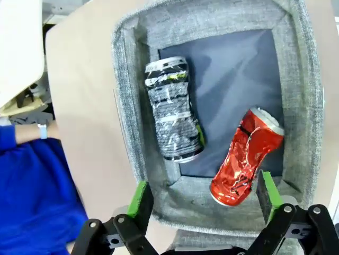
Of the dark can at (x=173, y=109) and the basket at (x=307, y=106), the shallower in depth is the basket.
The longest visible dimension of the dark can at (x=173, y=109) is 13.4 cm.
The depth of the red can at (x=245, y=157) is 21.6 cm.
